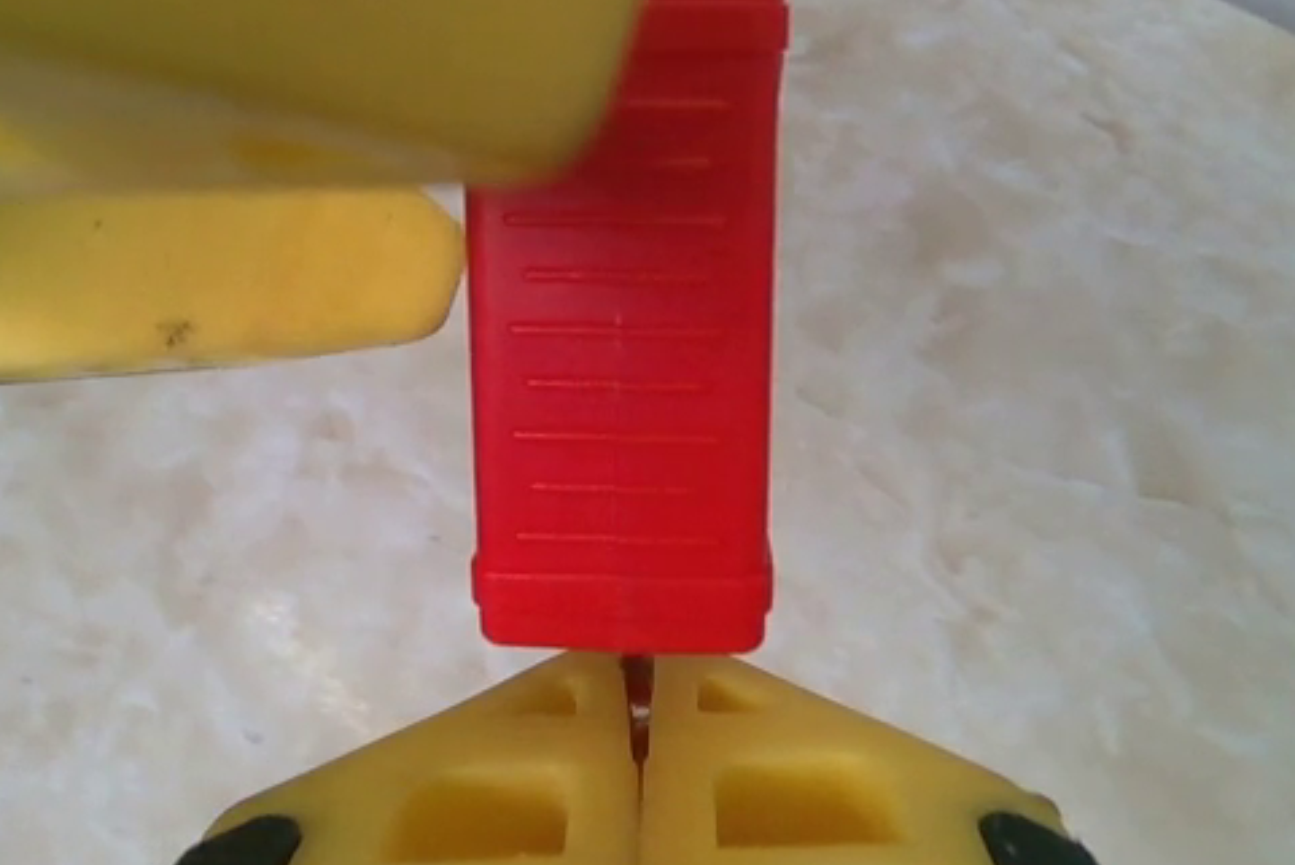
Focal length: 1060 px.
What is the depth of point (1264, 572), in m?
0.355
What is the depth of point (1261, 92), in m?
0.477
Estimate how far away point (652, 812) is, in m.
0.065
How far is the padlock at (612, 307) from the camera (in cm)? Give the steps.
True size ~ 2.1 cm
Edge pixels: (469, 304), (771, 312)
Apparent size = sqrt((771 - 469)**2 + (312 - 304)**2) = 302 px
Distance = focal length * true size / apparent size = 1060 * 2.1 / 302 = 7.4 cm
